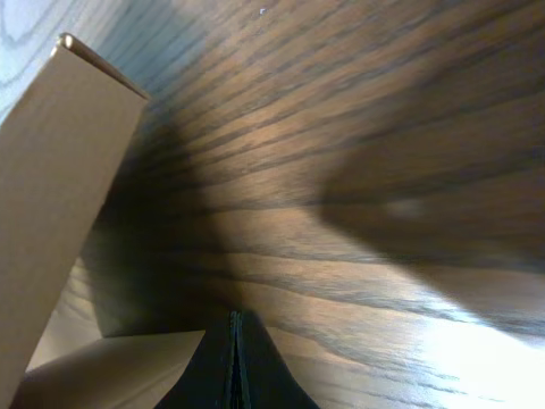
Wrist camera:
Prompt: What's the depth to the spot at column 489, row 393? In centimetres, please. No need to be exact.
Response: Roughly 10 centimetres

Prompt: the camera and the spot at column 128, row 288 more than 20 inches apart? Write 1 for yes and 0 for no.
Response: 0

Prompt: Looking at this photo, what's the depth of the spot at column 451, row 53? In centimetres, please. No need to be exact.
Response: Roughly 9 centimetres

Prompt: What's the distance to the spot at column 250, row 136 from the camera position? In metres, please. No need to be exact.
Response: Roughly 0.13 metres

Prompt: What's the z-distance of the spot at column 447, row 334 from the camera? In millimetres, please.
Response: Roughly 100 millimetres

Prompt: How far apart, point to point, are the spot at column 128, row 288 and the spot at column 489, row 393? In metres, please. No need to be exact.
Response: Roughly 0.20 metres

